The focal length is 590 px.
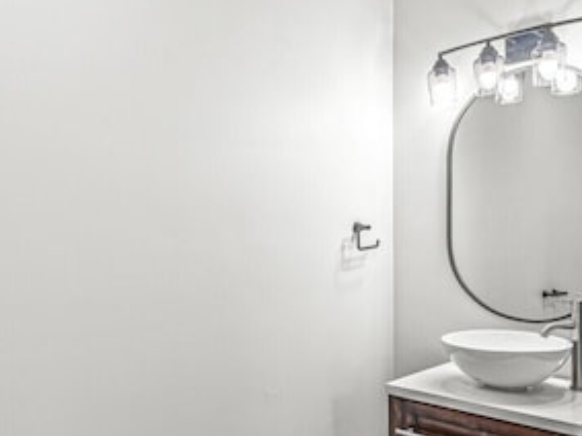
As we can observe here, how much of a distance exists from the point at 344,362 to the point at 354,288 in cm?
31

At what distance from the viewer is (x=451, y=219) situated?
2.60 metres

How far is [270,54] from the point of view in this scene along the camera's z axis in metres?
2.15

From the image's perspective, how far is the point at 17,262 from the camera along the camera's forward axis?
4.51ft

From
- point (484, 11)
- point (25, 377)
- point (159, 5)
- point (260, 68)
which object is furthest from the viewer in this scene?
point (484, 11)

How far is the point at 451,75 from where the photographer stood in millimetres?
2524

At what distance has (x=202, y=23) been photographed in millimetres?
1889

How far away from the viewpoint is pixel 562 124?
93.1 inches

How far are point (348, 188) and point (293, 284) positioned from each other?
20.7 inches

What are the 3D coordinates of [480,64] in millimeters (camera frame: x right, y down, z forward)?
(690, -573, 2401)

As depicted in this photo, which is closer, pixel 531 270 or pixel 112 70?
pixel 112 70

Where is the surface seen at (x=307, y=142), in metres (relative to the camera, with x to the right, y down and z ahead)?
(0.05, -0.28, 2.30)

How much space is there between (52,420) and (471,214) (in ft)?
6.01

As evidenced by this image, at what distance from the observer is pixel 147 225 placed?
169cm

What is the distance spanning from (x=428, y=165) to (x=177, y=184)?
51.1 inches

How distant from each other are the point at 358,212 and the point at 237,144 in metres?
0.76

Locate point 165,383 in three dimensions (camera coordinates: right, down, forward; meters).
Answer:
(-0.39, 0.51, 1.73)

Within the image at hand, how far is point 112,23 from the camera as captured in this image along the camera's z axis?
1.62 m

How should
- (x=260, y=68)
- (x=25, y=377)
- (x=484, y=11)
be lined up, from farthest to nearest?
1. (x=484, y=11)
2. (x=260, y=68)
3. (x=25, y=377)

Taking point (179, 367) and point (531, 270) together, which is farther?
point (531, 270)

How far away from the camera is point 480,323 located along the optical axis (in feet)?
8.26

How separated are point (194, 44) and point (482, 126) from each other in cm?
128

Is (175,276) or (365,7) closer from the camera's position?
(175,276)
